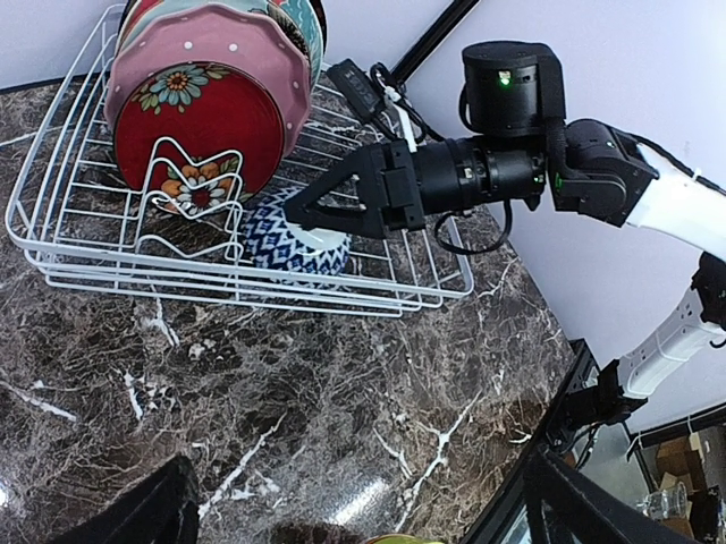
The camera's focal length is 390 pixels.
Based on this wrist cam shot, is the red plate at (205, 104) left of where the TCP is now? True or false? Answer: true
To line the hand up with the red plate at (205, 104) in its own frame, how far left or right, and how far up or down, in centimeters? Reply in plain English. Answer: To center the red plate at (205, 104) on the tool axis, the gripper moves 13.2 cm to the left and 9.9 cm up.
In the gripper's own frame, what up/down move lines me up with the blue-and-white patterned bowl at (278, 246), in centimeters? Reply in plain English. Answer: In gripper coordinates, the vertical correction needed to align with the blue-and-white patterned bowl at (278, 246) is 3.3 cm down.
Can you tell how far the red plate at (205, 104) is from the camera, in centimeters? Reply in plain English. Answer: The red plate at (205, 104) is at a depth of 30.1 cm.
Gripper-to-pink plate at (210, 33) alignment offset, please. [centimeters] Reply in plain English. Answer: To point right at the pink plate at (210, 33), I need to shift 12.8 cm to the left and 16.5 cm up.
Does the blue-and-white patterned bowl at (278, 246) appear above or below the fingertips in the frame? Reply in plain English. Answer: The blue-and-white patterned bowl at (278, 246) appears above the fingertips in the frame.
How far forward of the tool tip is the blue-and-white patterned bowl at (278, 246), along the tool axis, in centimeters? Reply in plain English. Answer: Projected onto the approach axis, the distance from the fingertips to the blue-and-white patterned bowl at (278, 246) comes to 26.9 cm.
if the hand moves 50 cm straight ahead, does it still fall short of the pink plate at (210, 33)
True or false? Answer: false
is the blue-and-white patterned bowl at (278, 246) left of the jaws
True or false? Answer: true
